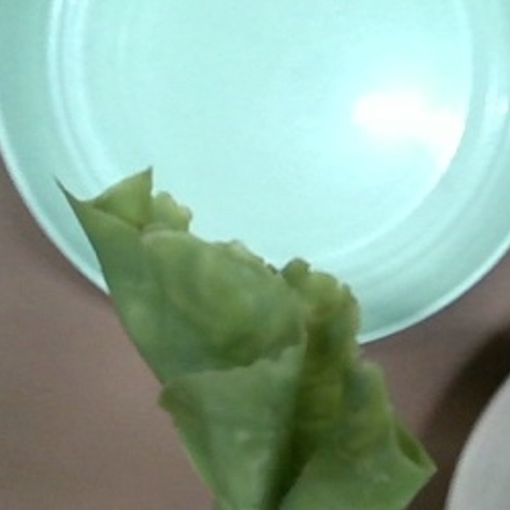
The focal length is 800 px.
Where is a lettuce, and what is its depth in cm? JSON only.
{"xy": [257, 406], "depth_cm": 11.5}
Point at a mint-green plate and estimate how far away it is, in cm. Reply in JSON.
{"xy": [277, 46], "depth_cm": 27.8}
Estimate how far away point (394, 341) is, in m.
0.31
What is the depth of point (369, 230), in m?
0.29
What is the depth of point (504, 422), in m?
0.30
